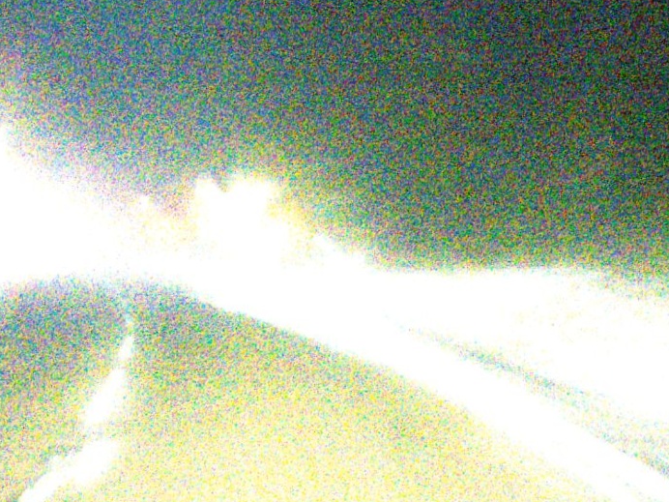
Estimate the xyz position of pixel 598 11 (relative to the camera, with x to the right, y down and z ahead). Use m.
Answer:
(4.91, -4.25, 29.01)

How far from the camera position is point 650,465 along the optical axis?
10.3 meters

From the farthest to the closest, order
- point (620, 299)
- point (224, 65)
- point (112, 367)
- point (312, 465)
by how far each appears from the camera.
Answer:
point (224, 65) → point (620, 299) → point (112, 367) → point (312, 465)

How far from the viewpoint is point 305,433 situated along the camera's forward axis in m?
12.3

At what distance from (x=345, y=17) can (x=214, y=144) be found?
6.01m

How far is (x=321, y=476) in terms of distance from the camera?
10.2m

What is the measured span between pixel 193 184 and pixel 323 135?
745cm

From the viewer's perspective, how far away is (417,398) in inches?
617

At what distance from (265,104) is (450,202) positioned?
1936 centimetres

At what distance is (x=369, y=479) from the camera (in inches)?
401

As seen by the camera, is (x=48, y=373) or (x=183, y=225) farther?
(x=183, y=225)

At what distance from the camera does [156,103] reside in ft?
187

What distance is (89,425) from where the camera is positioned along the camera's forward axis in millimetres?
13192

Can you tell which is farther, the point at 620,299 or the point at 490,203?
the point at 490,203

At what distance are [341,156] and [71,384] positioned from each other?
36130mm

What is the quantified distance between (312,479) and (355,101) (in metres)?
41.9

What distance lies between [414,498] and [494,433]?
11.4 ft

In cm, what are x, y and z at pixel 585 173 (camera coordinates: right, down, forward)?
(514, -151, 3205)

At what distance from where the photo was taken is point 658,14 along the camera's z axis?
93.7ft

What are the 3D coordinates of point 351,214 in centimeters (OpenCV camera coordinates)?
(55, -117, 5176)

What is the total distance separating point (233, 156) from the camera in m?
57.4

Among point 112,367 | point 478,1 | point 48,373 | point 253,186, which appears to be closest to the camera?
point 48,373

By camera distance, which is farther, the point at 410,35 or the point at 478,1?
the point at 478,1
